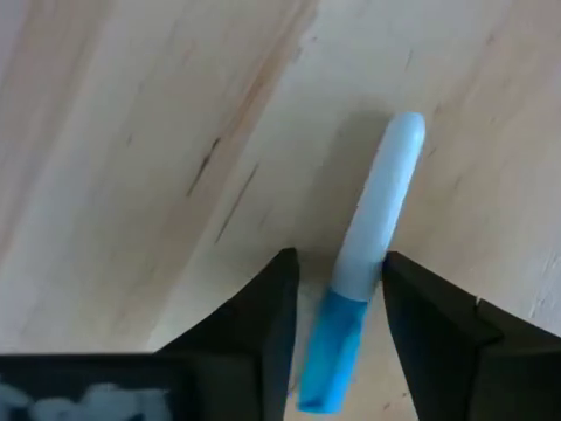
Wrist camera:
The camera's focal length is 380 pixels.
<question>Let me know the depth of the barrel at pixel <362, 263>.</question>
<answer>I'd say 88 mm.</answer>
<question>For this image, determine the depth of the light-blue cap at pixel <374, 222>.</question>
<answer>It's about 86 mm away.</answer>
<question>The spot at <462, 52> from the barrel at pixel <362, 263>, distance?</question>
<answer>It's about 54 mm.</answer>
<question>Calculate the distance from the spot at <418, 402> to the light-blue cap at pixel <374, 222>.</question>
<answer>About 41 mm, straight-line.</answer>
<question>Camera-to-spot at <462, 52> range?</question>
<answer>Its depth is about 85 mm.</answer>
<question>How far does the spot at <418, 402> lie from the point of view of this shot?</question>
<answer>Maybe 83 mm.</answer>
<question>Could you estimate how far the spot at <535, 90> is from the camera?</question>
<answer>Roughly 86 mm.</answer>
